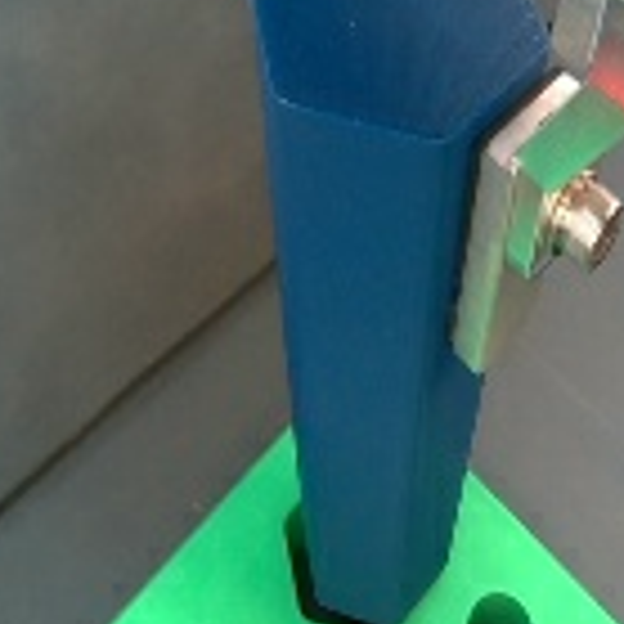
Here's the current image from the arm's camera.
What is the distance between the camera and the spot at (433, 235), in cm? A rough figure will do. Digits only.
12
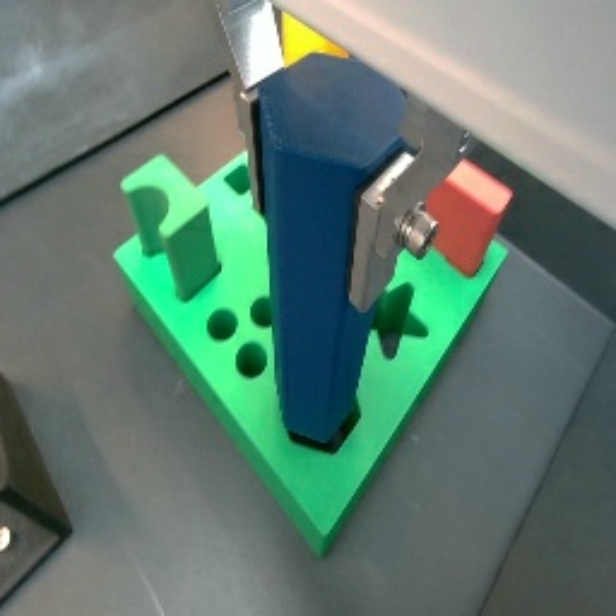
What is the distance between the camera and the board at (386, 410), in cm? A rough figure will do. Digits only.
24
